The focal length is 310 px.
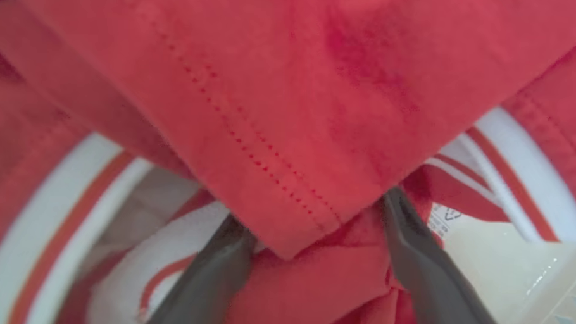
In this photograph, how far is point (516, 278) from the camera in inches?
5.18

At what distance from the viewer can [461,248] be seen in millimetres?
135

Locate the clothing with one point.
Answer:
(319, 71)

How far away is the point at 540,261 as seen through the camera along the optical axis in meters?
0.13

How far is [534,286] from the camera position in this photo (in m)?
0.13

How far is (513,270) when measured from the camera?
0.434ft
